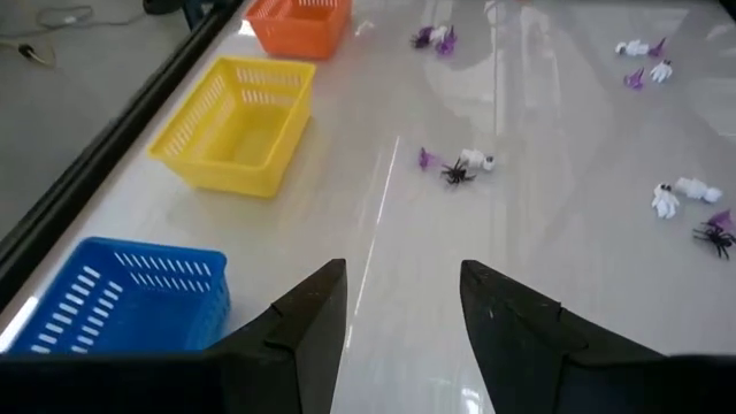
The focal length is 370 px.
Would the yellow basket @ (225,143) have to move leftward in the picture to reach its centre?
No.
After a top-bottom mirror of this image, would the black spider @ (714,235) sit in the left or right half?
Right.
